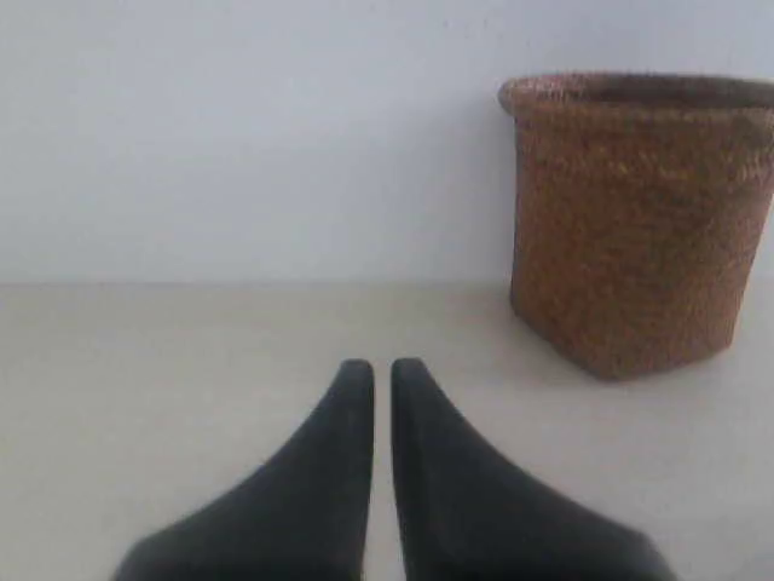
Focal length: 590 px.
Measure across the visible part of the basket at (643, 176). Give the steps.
Physical size: about 30.0 cm
Edges: (636, 75), (636, 375)
Size in pixels = 375 - 75 = 300 px
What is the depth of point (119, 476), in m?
0.409
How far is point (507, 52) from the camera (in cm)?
60.0
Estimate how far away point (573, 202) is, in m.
0.484
